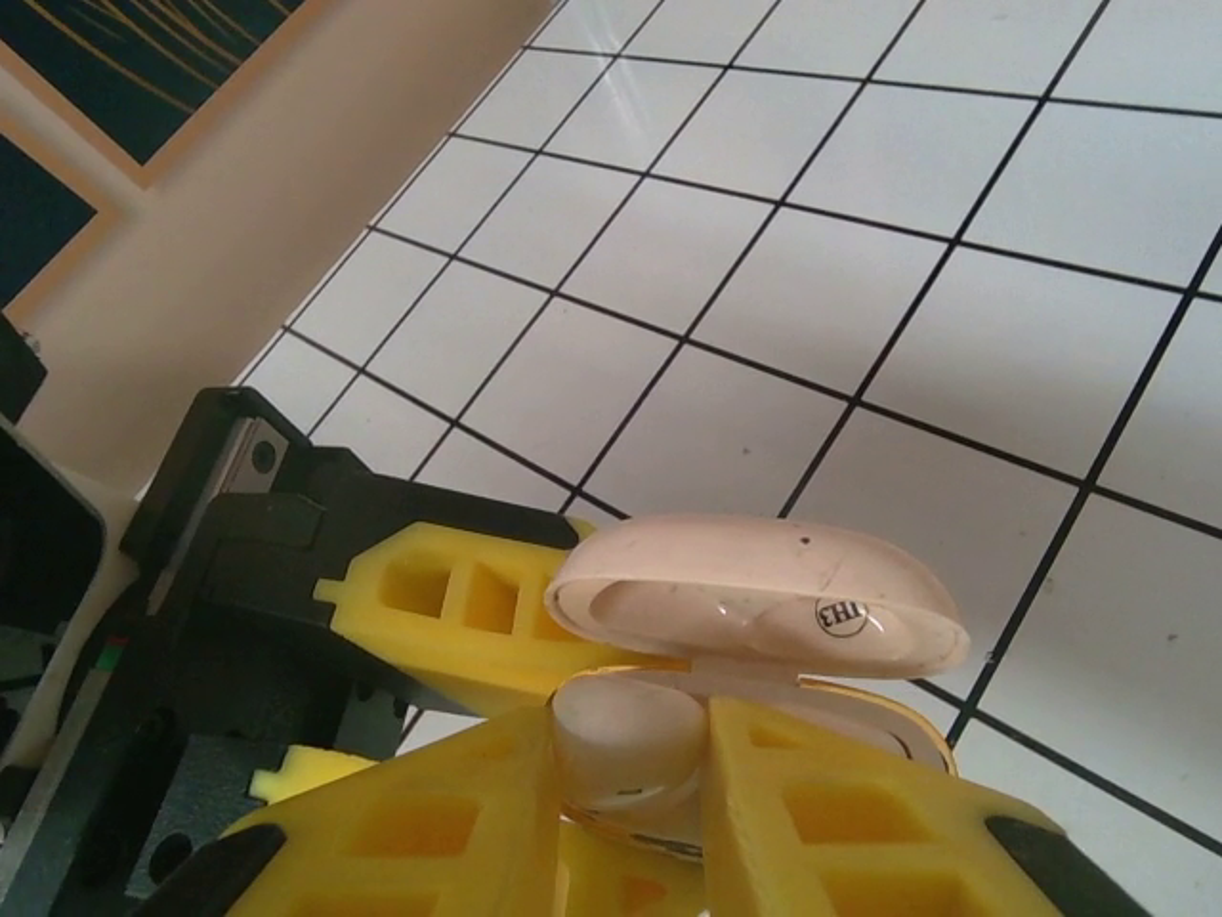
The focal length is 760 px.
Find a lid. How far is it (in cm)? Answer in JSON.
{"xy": [804, 597], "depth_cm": 9.7}
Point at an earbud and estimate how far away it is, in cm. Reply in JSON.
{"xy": [631, 736], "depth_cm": 8.3}
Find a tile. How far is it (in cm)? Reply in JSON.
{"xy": [909, 161], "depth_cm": 40.3}
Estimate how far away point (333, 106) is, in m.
0.59
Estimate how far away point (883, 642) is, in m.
0.10
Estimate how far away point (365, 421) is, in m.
0.47
